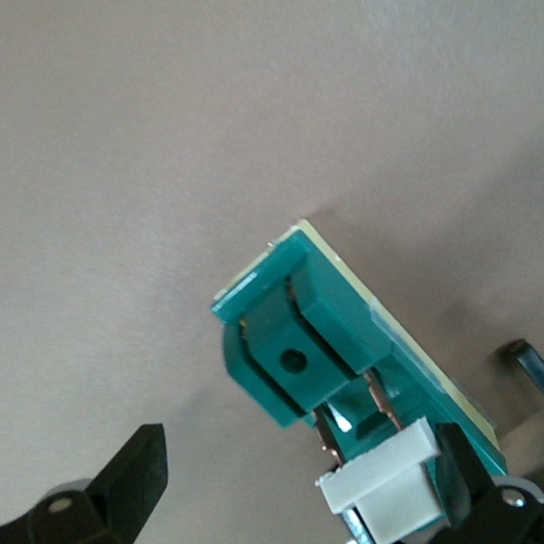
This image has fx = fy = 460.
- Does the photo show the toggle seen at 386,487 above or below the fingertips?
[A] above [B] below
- B
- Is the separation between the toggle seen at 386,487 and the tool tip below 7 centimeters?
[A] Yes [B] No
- A
